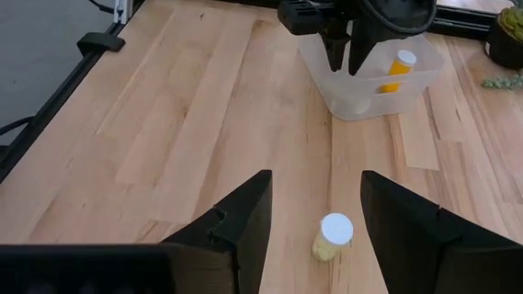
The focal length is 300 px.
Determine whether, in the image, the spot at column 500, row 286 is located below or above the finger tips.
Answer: The spot at column 500, row 286 appears below the finger tips in the image.
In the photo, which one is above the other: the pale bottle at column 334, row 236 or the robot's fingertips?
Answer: In the photo, the robot's fingertips are above the pale bottle at column 334, row 236.
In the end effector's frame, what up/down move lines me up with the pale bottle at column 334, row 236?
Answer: Move 4.2in down.
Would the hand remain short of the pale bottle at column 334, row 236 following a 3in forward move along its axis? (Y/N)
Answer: Y.
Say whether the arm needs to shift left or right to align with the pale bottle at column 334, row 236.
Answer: It's right for the pale bottle at column 334, row 236.
